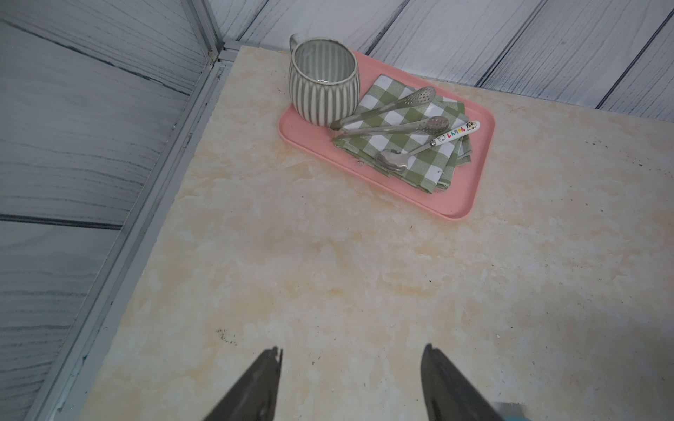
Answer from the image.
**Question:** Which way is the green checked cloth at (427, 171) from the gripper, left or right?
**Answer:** Right

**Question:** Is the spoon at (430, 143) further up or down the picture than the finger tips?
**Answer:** Up

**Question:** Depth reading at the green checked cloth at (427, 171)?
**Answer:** 34 centimeters

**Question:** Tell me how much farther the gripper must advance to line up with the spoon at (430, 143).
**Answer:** 30 centimeters

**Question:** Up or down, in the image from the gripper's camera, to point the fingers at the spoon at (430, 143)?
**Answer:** Up

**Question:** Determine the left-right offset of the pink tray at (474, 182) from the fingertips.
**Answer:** Right 19 centimeters

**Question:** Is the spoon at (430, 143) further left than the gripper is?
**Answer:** No

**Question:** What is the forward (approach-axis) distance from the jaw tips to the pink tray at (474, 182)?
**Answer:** 27 centimeters

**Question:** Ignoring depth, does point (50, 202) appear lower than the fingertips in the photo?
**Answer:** No

